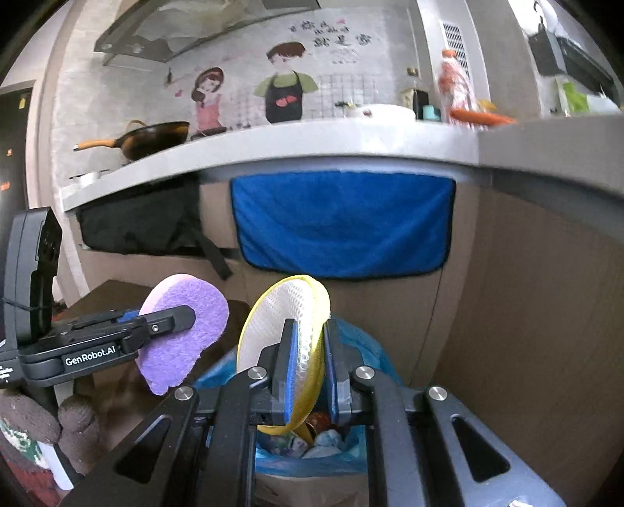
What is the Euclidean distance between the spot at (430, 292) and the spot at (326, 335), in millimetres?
Estimated: 337 millimetres.
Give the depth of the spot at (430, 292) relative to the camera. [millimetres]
Looks like 378 millimetres.
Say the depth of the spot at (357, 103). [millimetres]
It's roughly 741 millimetres from the lens.
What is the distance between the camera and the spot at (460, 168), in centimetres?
28.9 centimetres from the camera.
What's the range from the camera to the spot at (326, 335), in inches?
It's roughly 4.2 inches from the lens.
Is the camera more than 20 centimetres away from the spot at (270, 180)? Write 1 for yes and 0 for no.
1
